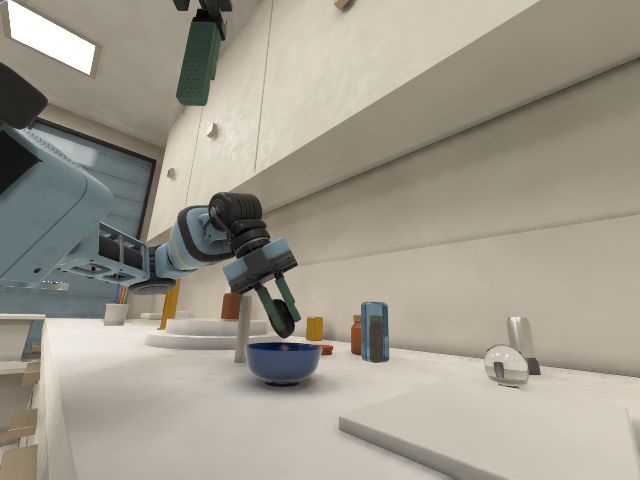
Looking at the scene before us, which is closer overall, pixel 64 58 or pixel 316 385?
pixel 316 385

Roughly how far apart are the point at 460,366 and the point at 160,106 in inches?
123.54

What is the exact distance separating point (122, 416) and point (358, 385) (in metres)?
0.281

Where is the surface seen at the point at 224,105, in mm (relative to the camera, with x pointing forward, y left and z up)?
(1734, 606, 854)

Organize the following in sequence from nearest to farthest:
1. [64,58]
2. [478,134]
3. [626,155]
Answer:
[626,155] → [478,134] → [64,58]

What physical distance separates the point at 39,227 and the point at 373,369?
53.3cm

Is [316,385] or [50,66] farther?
[50,66]

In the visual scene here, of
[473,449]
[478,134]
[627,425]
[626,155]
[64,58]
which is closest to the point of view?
[473,449]

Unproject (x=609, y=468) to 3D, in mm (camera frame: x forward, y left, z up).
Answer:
(166, -176, -139)

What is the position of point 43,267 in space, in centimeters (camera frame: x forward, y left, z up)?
(33.5, 33.9, -3.4)

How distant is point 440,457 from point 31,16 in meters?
3.074

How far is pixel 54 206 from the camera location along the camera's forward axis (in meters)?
0.304

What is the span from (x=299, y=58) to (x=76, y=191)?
112.0 cm

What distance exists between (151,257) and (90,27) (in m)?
2.336

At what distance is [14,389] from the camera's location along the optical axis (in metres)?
2.175

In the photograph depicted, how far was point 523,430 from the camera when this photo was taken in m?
0.220

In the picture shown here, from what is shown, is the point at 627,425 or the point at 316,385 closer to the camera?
the point at 627,425

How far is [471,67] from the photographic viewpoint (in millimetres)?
666

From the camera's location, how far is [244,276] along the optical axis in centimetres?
43.5

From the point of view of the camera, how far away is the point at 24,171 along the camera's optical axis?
270 millimetres

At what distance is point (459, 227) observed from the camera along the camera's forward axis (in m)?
0.834

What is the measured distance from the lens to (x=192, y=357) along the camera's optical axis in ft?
1.915

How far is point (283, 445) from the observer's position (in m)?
0.207
